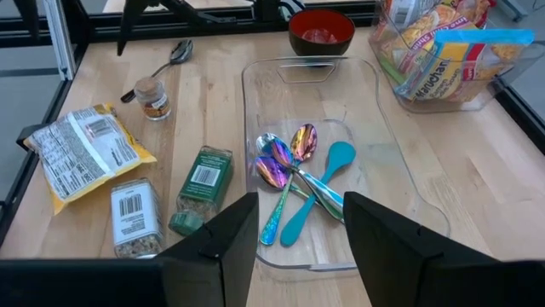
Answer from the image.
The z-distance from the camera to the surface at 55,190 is thirty-two centimetres.
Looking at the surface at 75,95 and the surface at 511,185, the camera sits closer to the surface at 511,185.
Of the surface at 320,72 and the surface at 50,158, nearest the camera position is the surface at 50,158.
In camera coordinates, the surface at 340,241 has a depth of thirty-two centimetres.
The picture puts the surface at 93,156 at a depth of thirty-four centimetres.
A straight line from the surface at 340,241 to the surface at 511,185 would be twenty-five centimetres long.
